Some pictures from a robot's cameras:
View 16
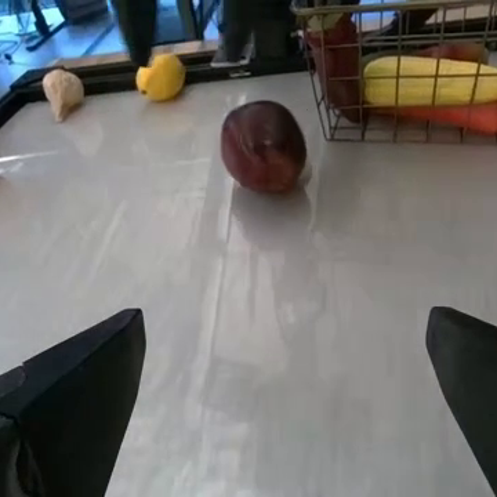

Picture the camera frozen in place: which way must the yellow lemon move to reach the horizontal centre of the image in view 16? Right
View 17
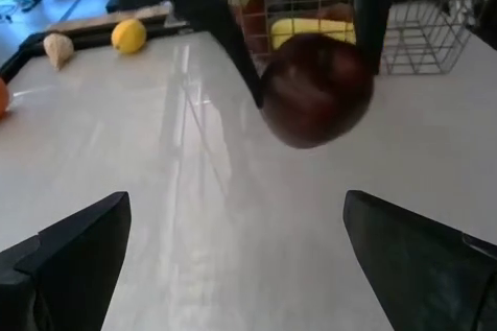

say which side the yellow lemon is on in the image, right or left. Left
